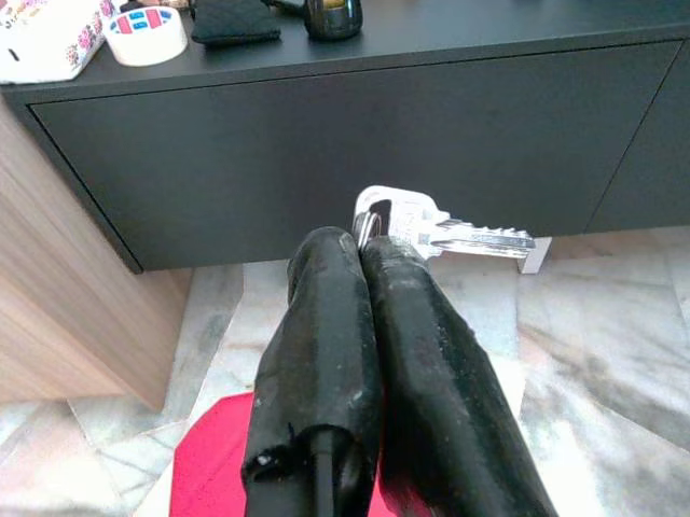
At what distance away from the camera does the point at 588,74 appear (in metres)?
0.52

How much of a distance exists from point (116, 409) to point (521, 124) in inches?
34.40

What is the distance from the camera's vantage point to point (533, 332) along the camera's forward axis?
34.85 inches

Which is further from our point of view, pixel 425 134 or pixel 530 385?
pixel 530 385

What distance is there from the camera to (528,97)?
0.54 metres

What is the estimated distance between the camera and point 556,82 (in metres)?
0.53

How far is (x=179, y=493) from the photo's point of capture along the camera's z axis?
32.4 cm

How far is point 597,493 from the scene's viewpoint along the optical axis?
0.69 m

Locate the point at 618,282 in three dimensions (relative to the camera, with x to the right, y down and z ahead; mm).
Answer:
(603, 63, 942)

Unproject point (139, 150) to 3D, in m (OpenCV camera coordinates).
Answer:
(-0.269, -0.138, 0.580)

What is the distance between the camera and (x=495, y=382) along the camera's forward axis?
6.0 centimetres

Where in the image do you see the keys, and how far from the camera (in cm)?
(431,226), 10.9 cm

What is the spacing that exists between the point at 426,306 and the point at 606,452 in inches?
33.94

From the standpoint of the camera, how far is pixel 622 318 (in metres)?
0.89

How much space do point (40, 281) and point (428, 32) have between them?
0.57m

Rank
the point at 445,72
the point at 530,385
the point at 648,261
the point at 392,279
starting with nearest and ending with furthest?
the point at 392,279, the point at 445,72, the point at 530,385, the point at 648,261

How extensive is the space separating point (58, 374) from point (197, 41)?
55.9 cm

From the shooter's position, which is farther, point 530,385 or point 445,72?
point 530,385
